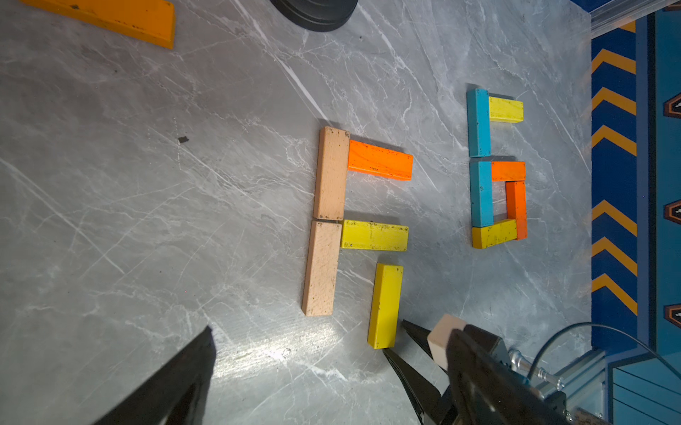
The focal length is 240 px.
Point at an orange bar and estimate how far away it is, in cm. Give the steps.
Position in the image: (372, 160)
Opposite edges: (377, 175), (383, 148)
Span in pixels = √((383 − 377)² + (175 − 148)²) = 28 px
True span ≈ 3.0 cm
Distance from the camera = focal length × true span / span in pixels = 240 × 3.0 / 28 = 25.7 cm
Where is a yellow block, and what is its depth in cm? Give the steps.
Position in the image: (388, 273)
Opposite edges: (372, 305), (398, 308)
Span in pixels = √((398 − 372)² + (308 − 305)²) = 26 px
True span ≈ 3.2 cm
Distance from the camera = focal length × true span / span in pixels = 240 × 3.2 / 26 = 29.5 cm
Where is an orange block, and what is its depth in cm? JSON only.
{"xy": [516, 202], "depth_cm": 38.2}
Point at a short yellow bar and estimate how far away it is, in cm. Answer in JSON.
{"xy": [497, 233], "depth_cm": 36.0}
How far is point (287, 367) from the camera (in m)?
0.241
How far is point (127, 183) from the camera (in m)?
0.186
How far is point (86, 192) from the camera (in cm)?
17.6
